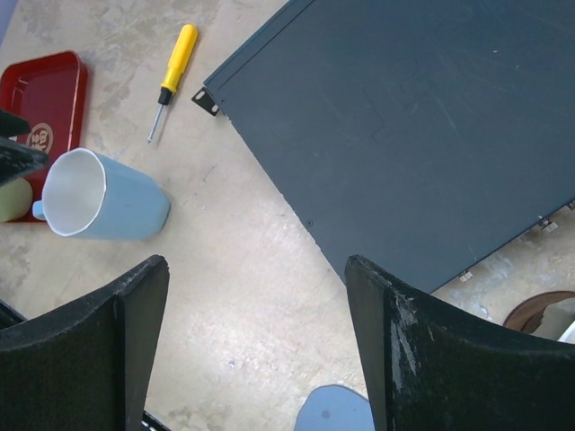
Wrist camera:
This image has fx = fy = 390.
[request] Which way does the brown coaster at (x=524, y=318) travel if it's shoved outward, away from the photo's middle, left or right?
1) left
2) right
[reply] 2
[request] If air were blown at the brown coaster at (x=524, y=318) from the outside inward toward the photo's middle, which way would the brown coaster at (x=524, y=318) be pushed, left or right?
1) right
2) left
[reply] 2
